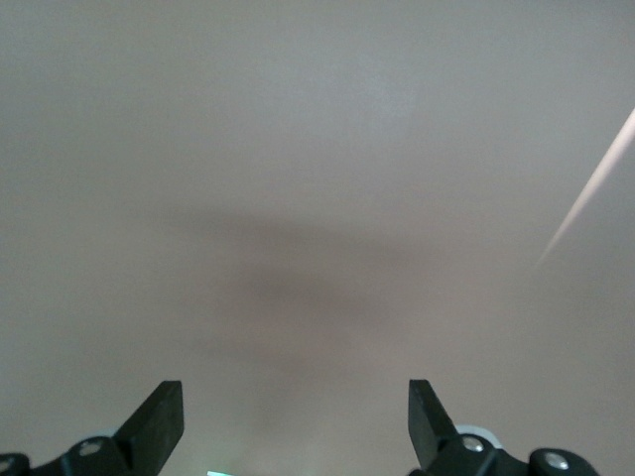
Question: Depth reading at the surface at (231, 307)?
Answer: I'd estimate 57.7 cm.

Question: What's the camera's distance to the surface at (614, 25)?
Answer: Its depth is about 47.1 cm.

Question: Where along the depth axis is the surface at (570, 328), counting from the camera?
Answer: Depth: 56.8 cm.

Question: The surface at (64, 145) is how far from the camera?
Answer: About 52.7 cm from the camera.

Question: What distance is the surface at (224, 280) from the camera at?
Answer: Approximately 56.7 cm.

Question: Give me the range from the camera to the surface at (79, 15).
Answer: Its depth is about 48.7 cm.

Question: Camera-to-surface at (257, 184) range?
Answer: Looks like 53.4 cm.

